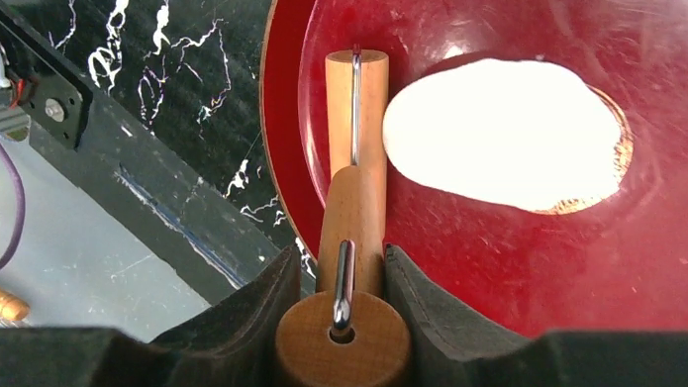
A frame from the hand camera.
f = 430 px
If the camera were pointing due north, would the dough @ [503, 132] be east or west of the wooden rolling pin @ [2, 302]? east
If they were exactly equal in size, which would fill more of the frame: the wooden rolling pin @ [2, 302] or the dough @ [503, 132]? the dough
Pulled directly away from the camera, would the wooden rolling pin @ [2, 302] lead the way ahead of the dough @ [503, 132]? yes
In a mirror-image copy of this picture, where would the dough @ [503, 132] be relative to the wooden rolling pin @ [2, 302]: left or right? left
